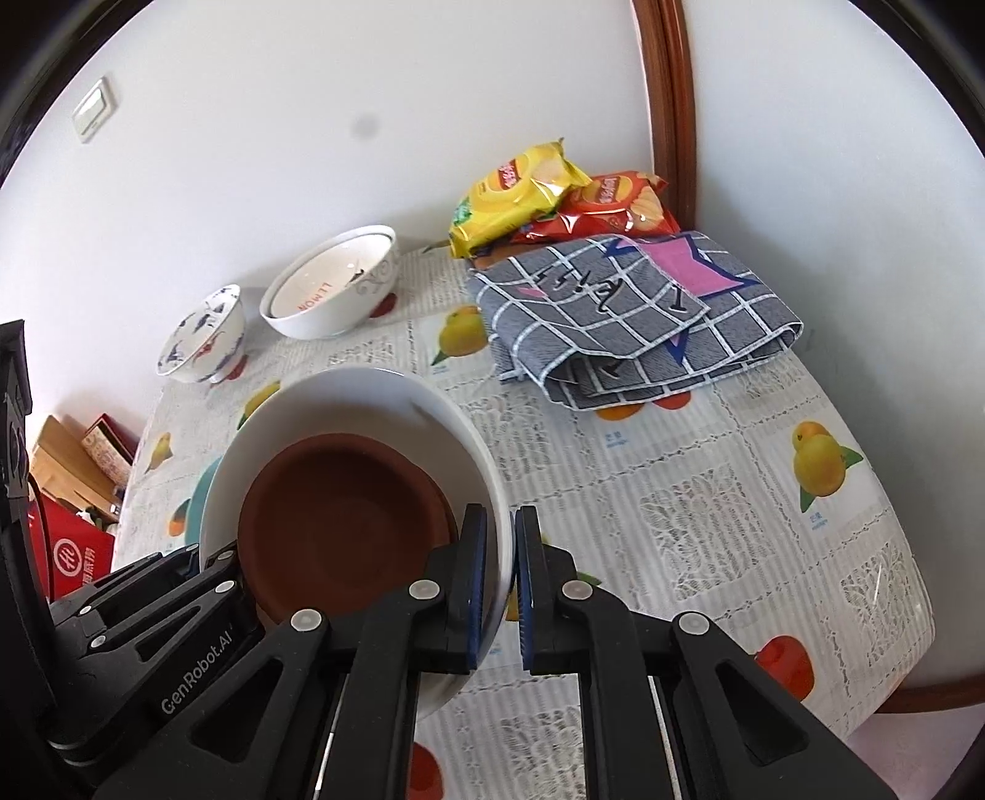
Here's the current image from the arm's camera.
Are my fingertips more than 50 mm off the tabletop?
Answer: Yep
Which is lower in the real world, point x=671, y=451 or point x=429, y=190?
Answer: It's point x=671, y=451.
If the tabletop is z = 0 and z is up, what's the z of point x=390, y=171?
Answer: Its height is 122 mm.
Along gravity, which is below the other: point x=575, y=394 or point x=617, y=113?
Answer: It's point x=575, y=394.
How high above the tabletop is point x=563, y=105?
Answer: It's 156 mm up.
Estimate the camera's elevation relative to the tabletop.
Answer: The camera is at 242 mm.
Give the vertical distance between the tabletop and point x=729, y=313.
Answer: It's 34 mm up.
